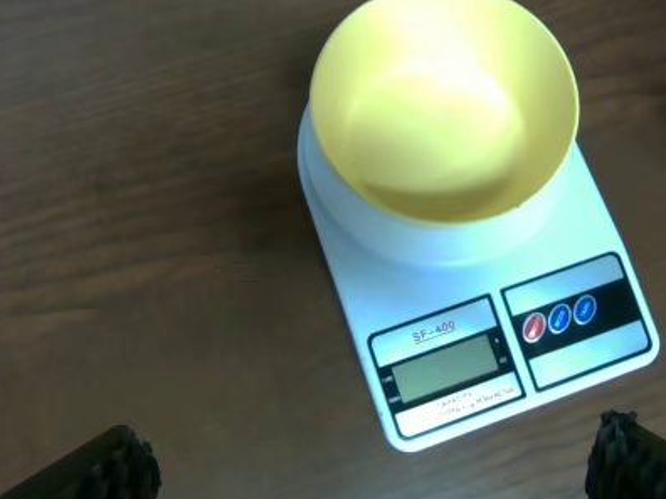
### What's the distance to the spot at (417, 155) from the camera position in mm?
280

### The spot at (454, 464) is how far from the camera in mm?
276

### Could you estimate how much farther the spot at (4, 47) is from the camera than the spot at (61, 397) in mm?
59

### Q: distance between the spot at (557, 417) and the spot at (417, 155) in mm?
157

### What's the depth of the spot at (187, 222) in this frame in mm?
318

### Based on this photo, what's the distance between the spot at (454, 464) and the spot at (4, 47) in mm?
364

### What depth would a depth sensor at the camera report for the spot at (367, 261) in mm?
283

